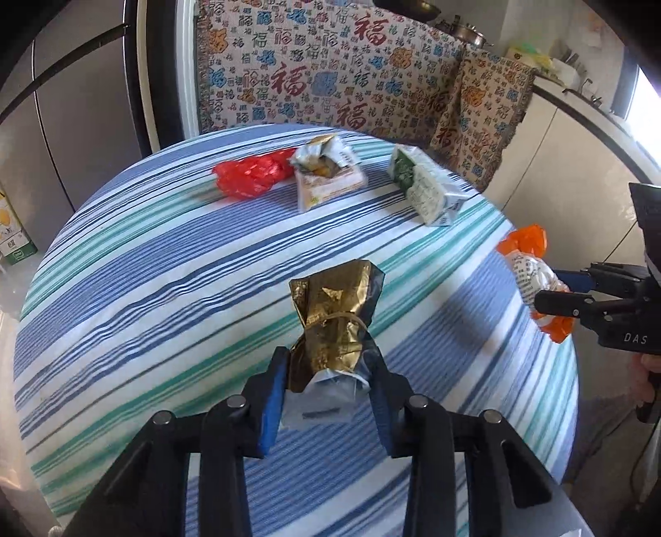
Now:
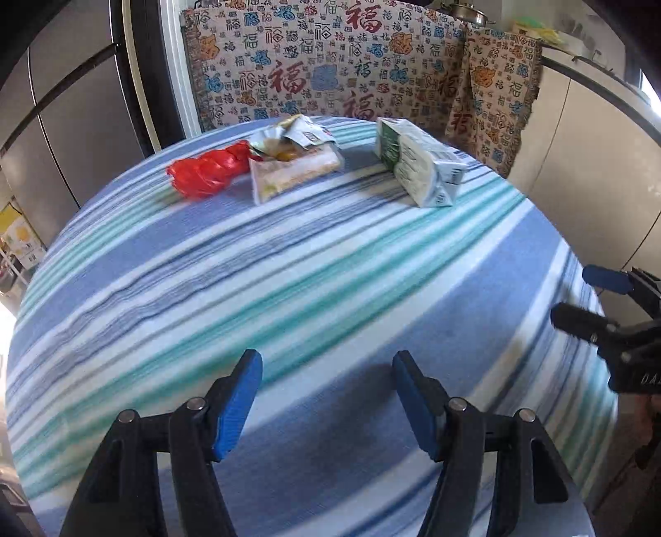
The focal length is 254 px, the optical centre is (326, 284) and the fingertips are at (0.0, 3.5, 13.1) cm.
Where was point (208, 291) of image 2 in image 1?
[275, 285]
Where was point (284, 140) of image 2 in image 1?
[322, 157]
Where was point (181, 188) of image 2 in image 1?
[226, 189]
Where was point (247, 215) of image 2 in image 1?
[294, 221]
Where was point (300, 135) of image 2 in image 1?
[337, 155]
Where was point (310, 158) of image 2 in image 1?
[345, 177]
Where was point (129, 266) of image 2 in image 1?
[180, 259]
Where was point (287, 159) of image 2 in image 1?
[324, 174]
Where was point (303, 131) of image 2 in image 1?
[339, 151]
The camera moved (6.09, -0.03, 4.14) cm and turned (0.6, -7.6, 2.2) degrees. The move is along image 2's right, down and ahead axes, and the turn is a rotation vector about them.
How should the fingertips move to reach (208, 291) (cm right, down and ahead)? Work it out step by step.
Match in image 1: (275, 285)
Lens distortion: too large to triangulate
Estimated depth ≈ 14.5 cm
Right of the camera ≈ -7.3 cm
Down from the camera ≈ 0.4 cm
From the fingertips = (right, down, depth) - fingertips = (-7.3, 0.4, 14.5) - (0.0, 3.5, 13.1) = (-7.3, -3.1, 1.4) cm
Between the fingers? no
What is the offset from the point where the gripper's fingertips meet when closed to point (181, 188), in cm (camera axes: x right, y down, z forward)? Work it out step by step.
Match in image 1: (226, 189)
Lens distortion: too large to triangulate
Estimated depth ≈ 19.4 cm
Right of the camera ≈ -13.4 cm
Down from the camera ≈ -8.8 cm
From the fingertips = (right, down, depth) - fingertips = (-13.4, -8.8, 19.4) - (0.0, 3.5, 13.1) = (-13.4, -12.3, 6.3) cm
Between the fingers? no
